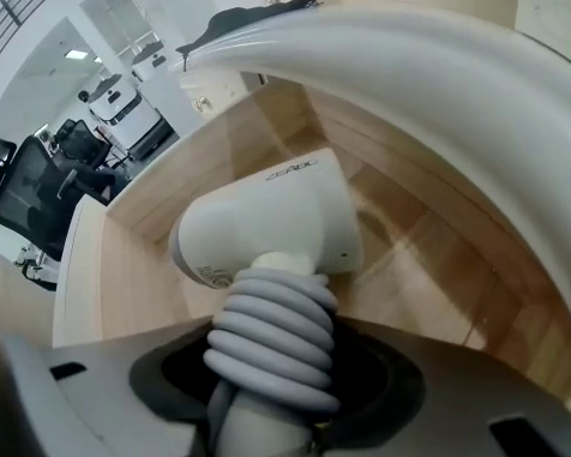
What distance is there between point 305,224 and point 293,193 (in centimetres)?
1.5

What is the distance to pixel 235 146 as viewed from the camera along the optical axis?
0.175 metres

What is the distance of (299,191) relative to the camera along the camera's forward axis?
81 mm

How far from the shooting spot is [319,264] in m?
0.089

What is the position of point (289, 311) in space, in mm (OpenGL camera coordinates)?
(2, -31, -64)

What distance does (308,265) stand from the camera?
82 mm

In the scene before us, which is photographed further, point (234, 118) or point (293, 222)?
point (234, 118)

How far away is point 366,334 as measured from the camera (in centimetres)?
6.9

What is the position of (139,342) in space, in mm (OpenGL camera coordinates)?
(-61, -48, -55)

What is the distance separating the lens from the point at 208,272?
0.330 ft

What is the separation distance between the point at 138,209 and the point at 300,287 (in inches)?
7.38

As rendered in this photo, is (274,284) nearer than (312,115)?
Yes

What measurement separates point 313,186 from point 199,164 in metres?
0.140

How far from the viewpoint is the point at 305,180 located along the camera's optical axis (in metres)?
0.080

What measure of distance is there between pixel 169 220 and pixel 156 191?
3.6 centimetres

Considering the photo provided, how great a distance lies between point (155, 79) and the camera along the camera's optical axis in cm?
68.5

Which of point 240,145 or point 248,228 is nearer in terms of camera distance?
point 248,228
